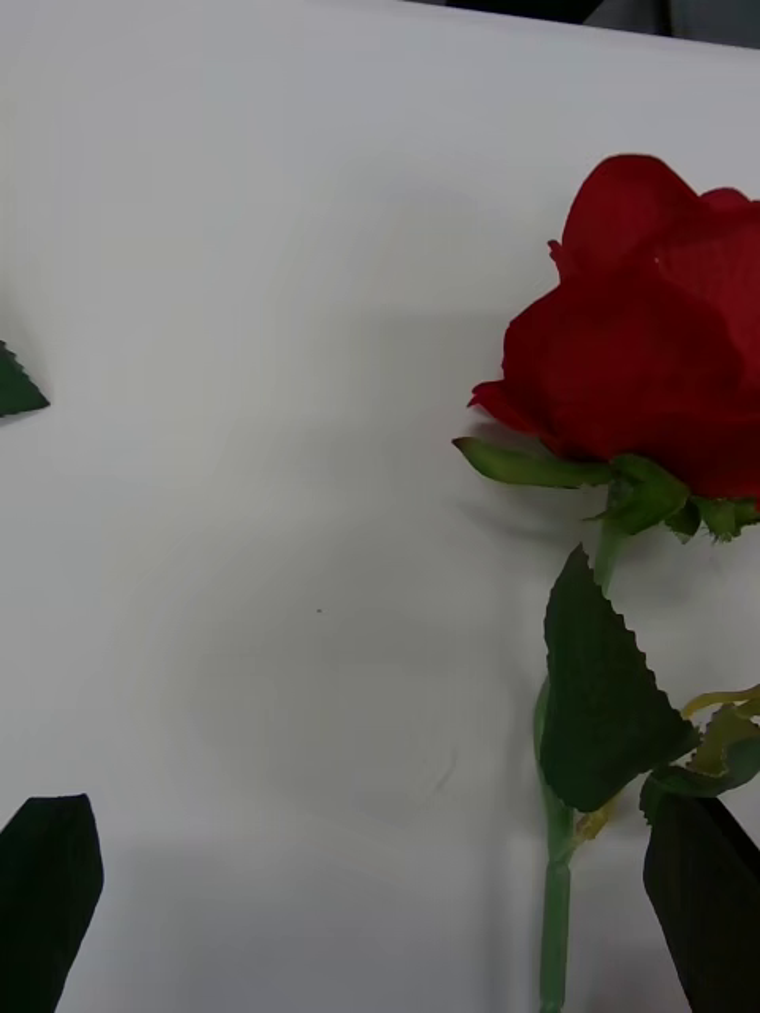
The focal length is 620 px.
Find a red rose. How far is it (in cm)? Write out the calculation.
Location: (653, 318)
Edges: (610, 458), (716, 190)
Apparent span = √((716 - 610)² + (458 - 190)²) = 288 px
Real span ≈ 6.1 cm
Depth = focal length × real span / apparent span = 620 × 6.1 / 288 = 13.1 cm
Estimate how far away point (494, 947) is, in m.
0.14
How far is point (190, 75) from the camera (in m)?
0.19
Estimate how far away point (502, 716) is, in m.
0.16
